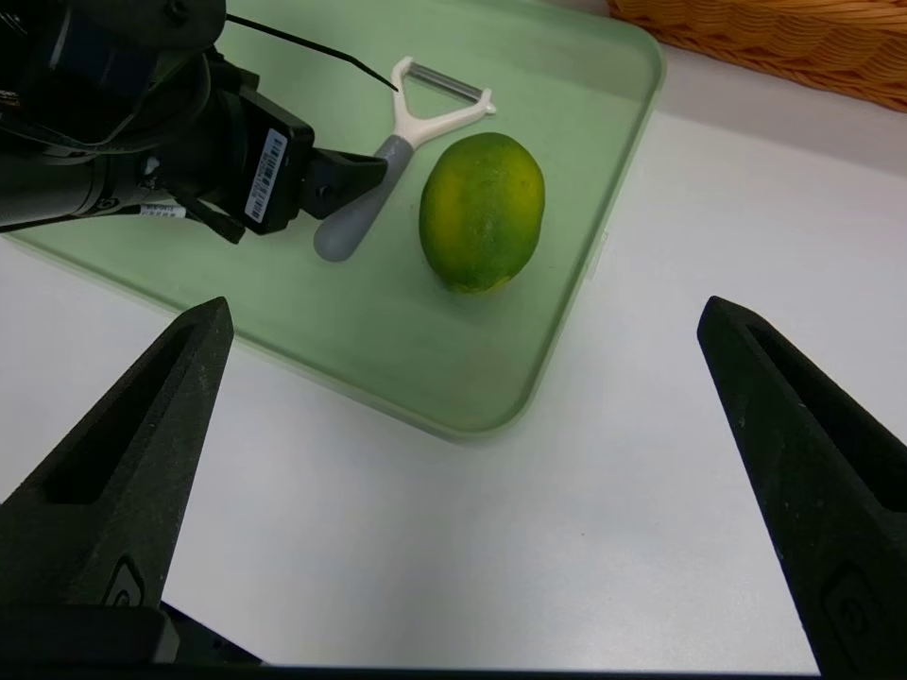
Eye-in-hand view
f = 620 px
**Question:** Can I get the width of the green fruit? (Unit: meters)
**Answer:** Something like 0.060 meters.

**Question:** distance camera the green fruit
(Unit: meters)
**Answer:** Close to 0.292 meters.

